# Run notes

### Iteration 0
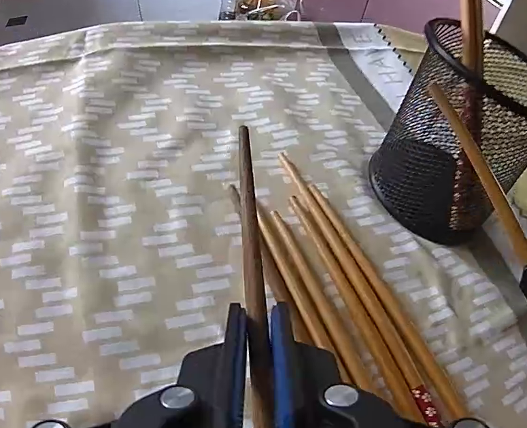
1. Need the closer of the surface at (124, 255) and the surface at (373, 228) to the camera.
surface at (124, 255)
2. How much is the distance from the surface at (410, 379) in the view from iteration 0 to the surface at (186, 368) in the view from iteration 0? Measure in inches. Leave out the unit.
4.5
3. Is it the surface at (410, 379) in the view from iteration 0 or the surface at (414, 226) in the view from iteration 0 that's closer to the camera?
surface at (410, 379) in the view from iteration 0

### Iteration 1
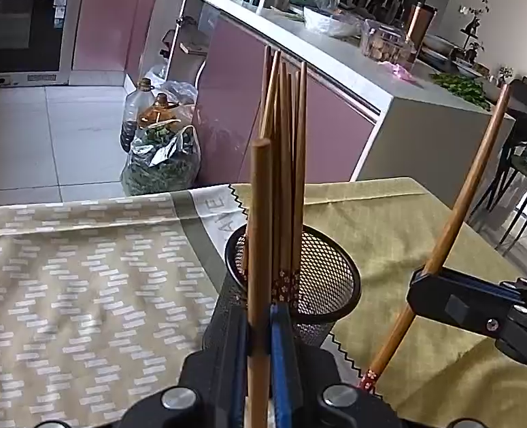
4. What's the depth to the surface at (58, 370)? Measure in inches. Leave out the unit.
9.5
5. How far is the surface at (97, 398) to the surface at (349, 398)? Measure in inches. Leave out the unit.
8.6
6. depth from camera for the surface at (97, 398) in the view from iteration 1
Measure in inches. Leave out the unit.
9.3
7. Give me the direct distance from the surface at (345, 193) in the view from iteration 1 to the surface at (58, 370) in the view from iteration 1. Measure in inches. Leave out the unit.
16.2
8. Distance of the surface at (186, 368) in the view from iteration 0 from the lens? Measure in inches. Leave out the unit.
3.7
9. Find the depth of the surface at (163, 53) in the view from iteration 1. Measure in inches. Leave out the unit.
70.4
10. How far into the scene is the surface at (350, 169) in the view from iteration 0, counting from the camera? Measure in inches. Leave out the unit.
9.7
